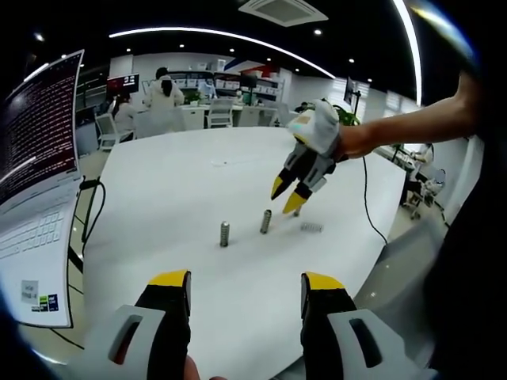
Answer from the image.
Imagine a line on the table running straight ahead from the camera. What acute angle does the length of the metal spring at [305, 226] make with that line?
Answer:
89 degrees
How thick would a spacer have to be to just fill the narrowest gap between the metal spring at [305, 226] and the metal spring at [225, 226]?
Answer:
7 in
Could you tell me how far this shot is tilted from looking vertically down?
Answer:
58 degrees
